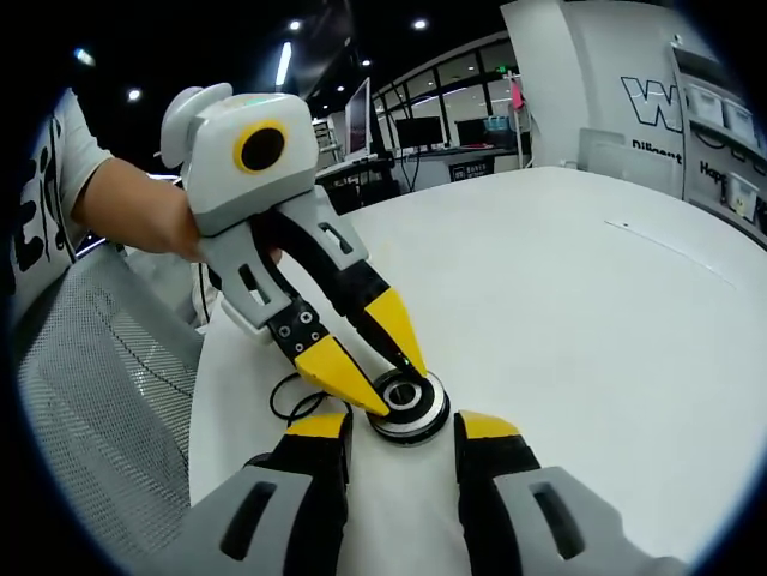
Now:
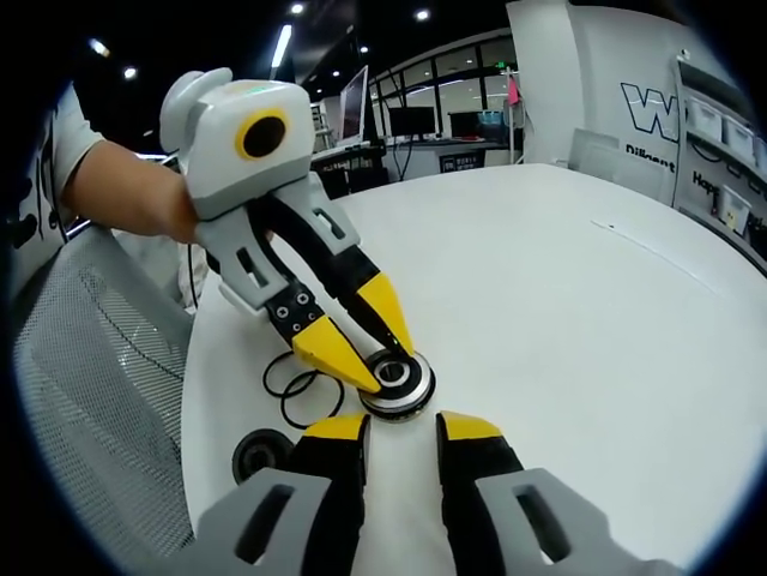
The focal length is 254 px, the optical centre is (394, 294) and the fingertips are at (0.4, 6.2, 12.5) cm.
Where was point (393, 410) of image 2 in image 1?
[404, 435]
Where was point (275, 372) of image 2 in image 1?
[282, 394]
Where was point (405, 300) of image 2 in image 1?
[416, 316]
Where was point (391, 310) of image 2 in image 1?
[401, 327]
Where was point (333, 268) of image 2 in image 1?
[341, 284]
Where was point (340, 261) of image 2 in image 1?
[348, 276]
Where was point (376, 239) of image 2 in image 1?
[387, 253]
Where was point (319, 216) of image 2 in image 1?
[326, 231]
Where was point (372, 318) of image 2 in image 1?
[381, 337]
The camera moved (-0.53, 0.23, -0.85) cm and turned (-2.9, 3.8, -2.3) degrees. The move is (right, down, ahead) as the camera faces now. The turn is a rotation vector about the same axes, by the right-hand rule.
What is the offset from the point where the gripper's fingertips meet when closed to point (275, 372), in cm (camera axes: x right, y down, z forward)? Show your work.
Match in image 1: (282, 394)
Lens distortion: large, but it mostly cancels out here
Corrected for the turn = (282, 394) rotated by (2.9, -3.8, 2.3) degrees = (260, 377)
Shift in x = 260 - 275 = -15 px
Pixels from centre = 260 - 394 = -134 px
Depth = (focal length * move right - pixels from centre * move ahead) / shift = (254 * (-0.53) - (-134) * (-0.85)) / (-15) = (-134.62 - 113.9) / (-15) = -248.52 / (-15) = 16.6 cm
Right of the camera ≈ -8.8 cm
Down from the camera ≈ 5.7 cm
From the fingertips = (right, down, depth) - fingertips = (-8.8, 5.7, 16.6) - (0.4, 6.2, 12.5) = (-9.2, -0.5, 4.1) cm
Is that point where the fingertips would close? no
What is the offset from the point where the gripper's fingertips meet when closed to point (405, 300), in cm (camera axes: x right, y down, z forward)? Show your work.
Match in image 1: (416, 316)
Lens distortion: small
Corrected for the turn = (416, 316) rotated by (2.9, -3.8, 2.3) degrees = (398, 304)
Shift in x = 398 - 405 = -7 px, too small to triangulate
Depth by eye ≈ 21.2 cm
Right of the camera = (x - centre x) * depth / focal length = (405 - 394) * 21.2 / 254 = 0.9 cm
Down from the camera = (y - centre y) * depth / focal length = (300 - 294) * 21.2 / 254 = 0.5 cm
From the fingertips = (right, down, depth) - fingertips = (0.9, 0.5, 21.2) - (0.4, 6.2, 12.5) = (0.5, -5.7, 8.7) cm
Is that point where the fingertips would close? no
